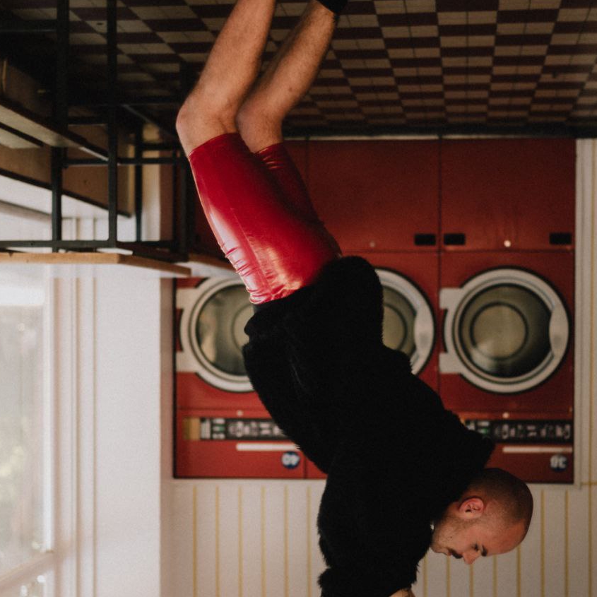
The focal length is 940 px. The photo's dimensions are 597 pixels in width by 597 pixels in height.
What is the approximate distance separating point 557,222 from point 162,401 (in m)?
2.24

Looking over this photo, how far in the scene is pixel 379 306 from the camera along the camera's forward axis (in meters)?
1.69

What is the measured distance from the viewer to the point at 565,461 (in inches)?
188

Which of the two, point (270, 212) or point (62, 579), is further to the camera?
point (62, 579)

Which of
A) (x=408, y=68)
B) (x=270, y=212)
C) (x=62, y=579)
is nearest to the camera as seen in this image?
(x=270, y=212)

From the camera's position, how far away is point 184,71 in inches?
145

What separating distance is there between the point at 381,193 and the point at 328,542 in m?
3.38

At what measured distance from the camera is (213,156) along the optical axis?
1572mm

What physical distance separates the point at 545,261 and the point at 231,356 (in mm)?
1714

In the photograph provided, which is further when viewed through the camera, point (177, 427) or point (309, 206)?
point (177, 427)

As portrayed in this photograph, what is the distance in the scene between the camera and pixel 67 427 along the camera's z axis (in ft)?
15.9

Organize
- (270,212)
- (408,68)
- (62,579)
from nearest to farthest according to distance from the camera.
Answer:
(270,212)
(408,68)
(62,579)

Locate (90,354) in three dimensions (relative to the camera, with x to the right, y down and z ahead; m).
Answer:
(-1.08, 0.29, 4.85)

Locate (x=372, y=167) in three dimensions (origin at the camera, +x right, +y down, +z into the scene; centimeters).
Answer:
(39, -69, 494)

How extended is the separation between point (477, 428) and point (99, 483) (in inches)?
77.5

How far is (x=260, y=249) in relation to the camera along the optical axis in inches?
62.5

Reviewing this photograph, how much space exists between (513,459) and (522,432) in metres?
0.15

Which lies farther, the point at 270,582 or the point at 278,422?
the point at 270,582

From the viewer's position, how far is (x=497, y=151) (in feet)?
16.0

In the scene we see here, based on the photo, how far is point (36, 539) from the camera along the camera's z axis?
4620mm

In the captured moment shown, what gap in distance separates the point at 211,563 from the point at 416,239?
204cm

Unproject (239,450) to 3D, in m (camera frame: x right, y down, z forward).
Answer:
(-0.32, 0.81, 4.99)

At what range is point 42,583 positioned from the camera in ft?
15.3
